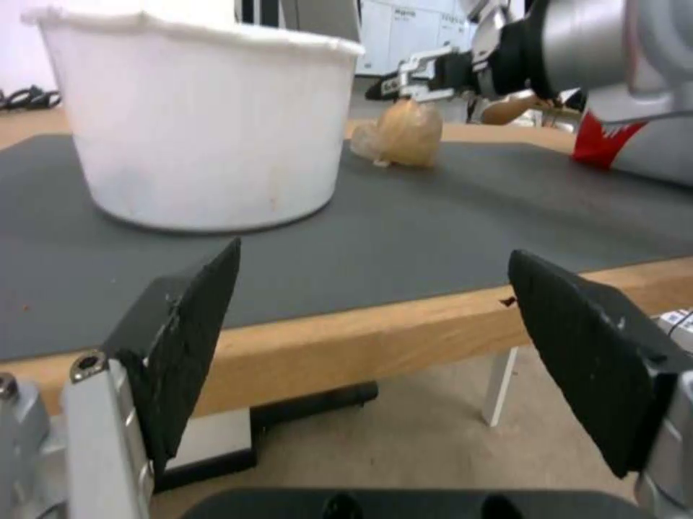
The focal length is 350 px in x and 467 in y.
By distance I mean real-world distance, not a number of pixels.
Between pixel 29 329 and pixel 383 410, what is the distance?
48.45 inches

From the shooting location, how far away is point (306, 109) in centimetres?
24.1

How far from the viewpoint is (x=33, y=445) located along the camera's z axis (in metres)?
0.073

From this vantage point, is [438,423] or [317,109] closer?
[317,109]

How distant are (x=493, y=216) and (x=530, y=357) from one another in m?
1.479

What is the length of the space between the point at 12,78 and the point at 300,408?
3.251 ft

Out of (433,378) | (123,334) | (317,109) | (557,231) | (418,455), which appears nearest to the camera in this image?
(123,334)

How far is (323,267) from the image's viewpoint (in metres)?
0.232

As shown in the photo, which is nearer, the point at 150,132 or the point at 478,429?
the point at 150,132

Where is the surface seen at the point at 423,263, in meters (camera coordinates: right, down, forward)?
(0.054, 0.001, 0.251)

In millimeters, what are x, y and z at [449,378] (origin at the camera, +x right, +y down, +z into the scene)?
(418, 359, 1439)

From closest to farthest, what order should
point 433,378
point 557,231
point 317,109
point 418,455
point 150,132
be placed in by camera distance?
point 150,132 < point 317,109 < point 557,231 < point 418,455 < point 433,378

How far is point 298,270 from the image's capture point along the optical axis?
0.226 metres

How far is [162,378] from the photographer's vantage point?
0.266ft

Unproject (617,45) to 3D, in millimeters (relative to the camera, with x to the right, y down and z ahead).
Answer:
(211, -127, 273)

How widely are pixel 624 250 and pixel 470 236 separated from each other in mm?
136

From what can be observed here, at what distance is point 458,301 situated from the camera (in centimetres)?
22.2

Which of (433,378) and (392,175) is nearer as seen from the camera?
(392,175)

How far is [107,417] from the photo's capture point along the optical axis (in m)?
0.066

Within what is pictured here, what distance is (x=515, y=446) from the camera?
1.207 metres

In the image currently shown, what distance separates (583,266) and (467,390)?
1223 mm

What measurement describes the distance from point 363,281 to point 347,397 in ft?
3.682

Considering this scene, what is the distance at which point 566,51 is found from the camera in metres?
0.299
